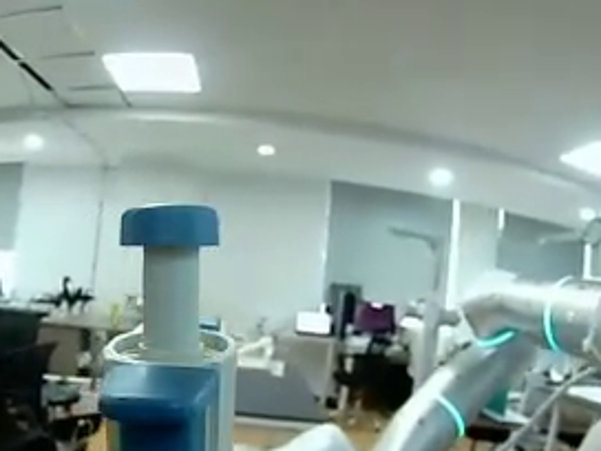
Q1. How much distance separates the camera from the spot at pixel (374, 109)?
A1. Roughly 12 feet.

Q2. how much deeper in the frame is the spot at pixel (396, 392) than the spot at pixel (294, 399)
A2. My estimate is 9 feet.

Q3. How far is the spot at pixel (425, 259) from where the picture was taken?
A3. Approximately 19 feet.

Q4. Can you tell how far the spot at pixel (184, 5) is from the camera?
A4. It's about 7 feet away.

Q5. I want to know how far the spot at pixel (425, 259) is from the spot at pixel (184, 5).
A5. Around 14 feet.

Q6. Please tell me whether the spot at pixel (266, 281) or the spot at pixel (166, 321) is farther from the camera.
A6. The spot at pixel (266, 281) lies farther out.

